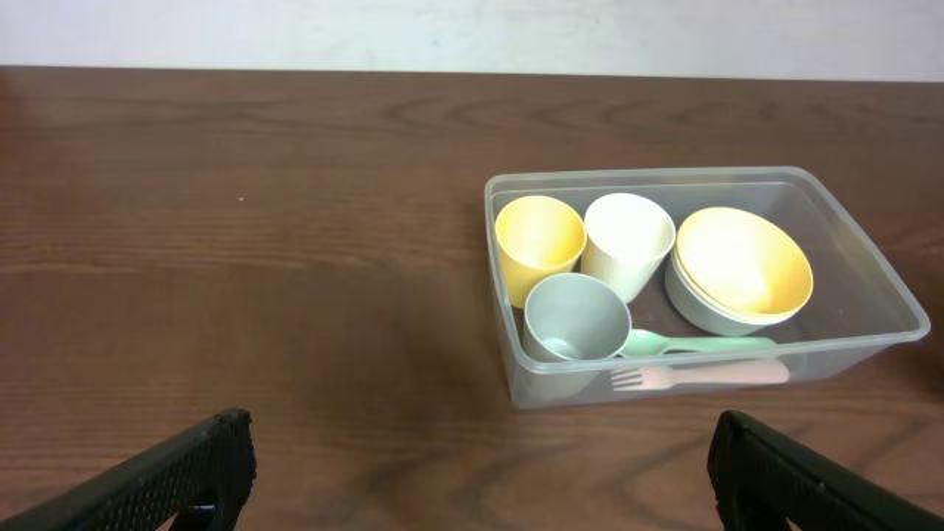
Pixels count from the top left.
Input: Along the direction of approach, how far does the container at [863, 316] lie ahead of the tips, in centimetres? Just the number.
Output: 25.7
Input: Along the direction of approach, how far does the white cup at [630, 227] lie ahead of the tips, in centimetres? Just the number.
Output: 31.8
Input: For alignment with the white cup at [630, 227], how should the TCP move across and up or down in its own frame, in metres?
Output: right: 0.134 / down: 0.081
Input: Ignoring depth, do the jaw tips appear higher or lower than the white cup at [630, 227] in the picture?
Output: Lower.
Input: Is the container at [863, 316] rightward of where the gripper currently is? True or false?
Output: True.
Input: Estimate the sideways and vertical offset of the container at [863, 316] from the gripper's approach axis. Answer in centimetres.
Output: right: 31.4 / down: 13.3
